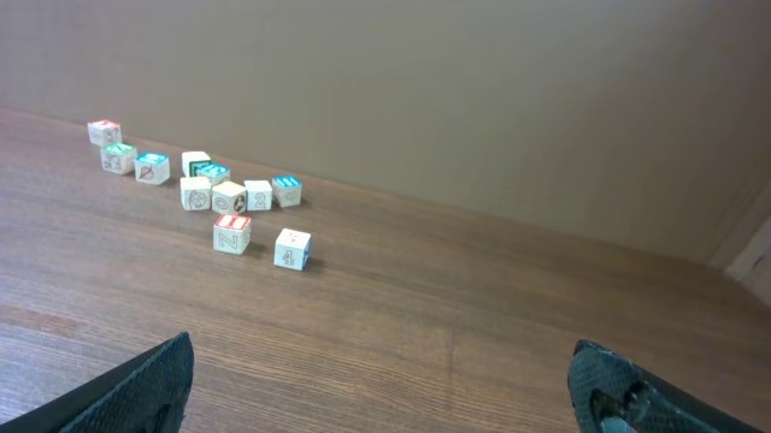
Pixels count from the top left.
Would a ruler show the cube at (293, 242) as wider than 70 millimetres? (Y/N)
N
